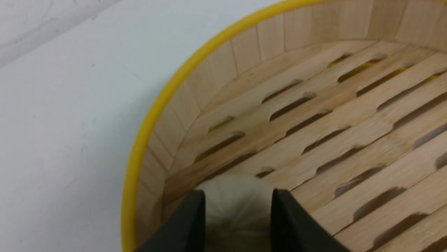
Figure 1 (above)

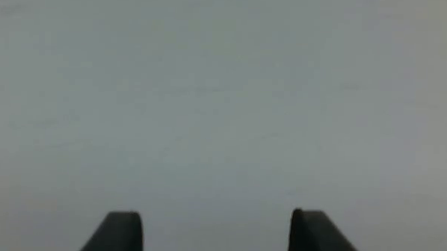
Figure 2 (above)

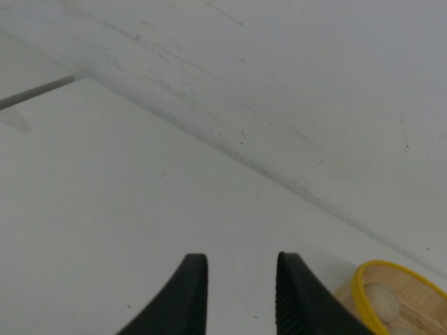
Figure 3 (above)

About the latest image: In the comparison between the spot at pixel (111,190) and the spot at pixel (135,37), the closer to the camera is the spot at pixel (111,190).
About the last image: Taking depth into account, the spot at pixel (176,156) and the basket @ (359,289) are 13.6 in apart.
